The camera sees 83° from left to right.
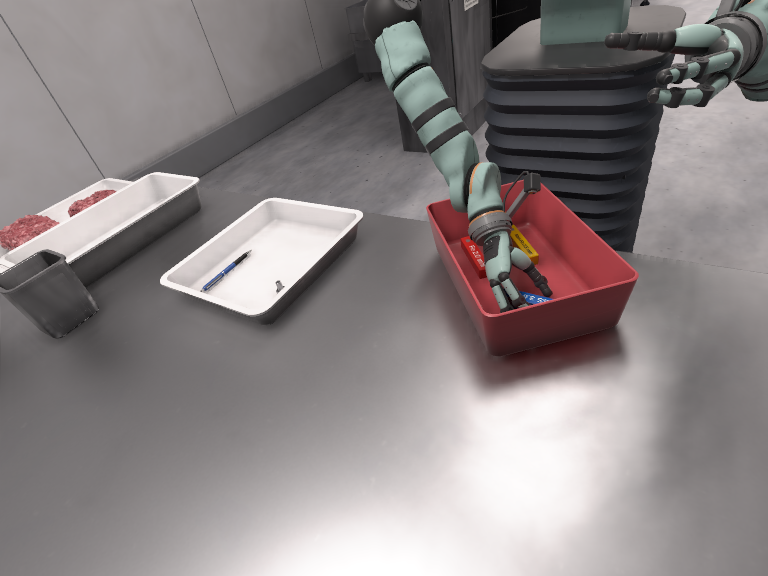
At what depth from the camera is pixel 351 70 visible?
4446 mm

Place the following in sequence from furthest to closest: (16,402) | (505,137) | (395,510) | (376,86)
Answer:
(376,86) > (505,137) > (16,402) > (395,510)

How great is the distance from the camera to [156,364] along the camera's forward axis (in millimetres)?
706

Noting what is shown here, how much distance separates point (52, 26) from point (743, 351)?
128.66 inches

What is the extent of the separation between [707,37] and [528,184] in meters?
0.25

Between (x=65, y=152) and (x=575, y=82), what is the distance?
2.88 m

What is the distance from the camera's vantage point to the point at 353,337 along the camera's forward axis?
670 mm

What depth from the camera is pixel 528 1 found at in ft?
10.04

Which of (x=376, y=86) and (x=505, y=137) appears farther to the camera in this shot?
(x=376, y=86)

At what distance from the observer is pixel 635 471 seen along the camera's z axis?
448 millimetres

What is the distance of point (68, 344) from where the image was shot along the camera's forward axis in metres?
0.79

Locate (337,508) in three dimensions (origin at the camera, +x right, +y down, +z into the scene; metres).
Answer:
(-0.050, 0.239, 0.475)

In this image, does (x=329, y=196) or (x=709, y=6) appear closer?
(x=329, y=196)

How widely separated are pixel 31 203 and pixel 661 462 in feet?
10.20

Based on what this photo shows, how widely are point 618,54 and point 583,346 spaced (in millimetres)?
500

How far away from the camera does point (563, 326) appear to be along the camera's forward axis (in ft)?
1.86

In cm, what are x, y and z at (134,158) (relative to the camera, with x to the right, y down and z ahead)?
(-164.6, -85.5, 288.8)

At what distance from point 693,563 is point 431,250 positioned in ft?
1.82

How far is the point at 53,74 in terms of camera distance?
2.43 meters

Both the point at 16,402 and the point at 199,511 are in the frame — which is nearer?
the point at 199,511

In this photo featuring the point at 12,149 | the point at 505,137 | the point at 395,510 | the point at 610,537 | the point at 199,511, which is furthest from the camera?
the point at 12,149

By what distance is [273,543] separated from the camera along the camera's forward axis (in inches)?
18.09

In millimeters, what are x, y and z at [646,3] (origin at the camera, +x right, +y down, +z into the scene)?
(2842, -3080, 4738)
